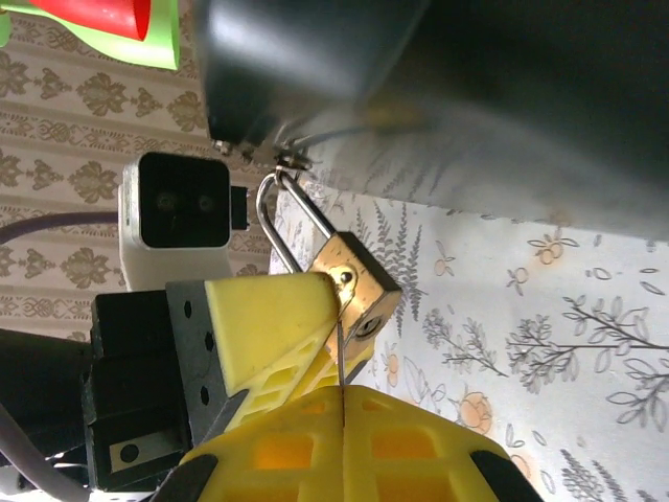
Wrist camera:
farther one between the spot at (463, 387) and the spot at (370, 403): spot at (463, 387)
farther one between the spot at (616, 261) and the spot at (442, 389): spot at (442, 389)
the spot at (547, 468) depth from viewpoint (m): 0.124
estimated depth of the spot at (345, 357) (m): 0.121
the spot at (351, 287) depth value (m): 0.112
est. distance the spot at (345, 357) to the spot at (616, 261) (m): 0.080
